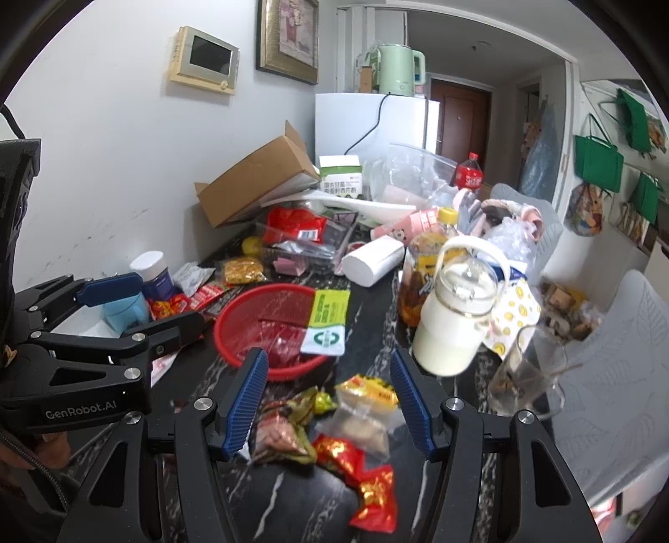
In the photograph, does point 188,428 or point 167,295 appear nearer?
point 188,428

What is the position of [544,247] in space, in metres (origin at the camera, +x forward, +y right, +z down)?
(0.427, 0.487, -0.086)

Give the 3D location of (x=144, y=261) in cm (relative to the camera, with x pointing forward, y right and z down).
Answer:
(39.7, -35.3, -4.5)

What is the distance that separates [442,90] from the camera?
8.591ft

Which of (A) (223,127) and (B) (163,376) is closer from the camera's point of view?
(B) (163,376)

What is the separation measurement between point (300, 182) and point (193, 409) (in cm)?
55.2

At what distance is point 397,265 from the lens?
58.6cm

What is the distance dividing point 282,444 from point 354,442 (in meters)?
0.076

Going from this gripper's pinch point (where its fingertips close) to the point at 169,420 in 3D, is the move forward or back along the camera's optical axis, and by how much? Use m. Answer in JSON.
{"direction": "back", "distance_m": 0.064}

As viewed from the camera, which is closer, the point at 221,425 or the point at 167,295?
the point at 221,425

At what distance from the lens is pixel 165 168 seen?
42.9 centimetres

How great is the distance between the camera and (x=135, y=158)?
346 mm

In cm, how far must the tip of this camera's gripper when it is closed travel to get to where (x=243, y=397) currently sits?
5.6

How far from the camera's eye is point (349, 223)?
0.671 m

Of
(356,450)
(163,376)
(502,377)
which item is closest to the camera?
(356,450)

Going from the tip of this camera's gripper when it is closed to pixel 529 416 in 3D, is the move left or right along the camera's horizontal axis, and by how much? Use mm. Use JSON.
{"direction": "right", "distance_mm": 69}

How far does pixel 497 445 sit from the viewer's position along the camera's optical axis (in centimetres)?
5.7

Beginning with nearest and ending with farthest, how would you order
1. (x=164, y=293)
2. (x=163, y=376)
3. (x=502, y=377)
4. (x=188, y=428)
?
1. (x=188, y=428)
2. (x=502, y=377)
3. (x=163, y=376)
4. (x=164, y=293)

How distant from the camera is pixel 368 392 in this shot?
10.97 inches

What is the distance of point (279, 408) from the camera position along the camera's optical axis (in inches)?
9.84

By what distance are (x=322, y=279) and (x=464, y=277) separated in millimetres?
320

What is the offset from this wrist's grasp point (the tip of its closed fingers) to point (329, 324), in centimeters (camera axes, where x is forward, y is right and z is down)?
(20.5, -0.1, 1.5)

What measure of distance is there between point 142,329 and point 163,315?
353mm

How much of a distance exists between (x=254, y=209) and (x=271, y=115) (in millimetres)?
465

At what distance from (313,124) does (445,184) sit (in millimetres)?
840

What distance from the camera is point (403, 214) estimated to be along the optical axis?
57.2 cm

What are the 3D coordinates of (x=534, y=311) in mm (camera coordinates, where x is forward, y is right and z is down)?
(371, 386, 50)
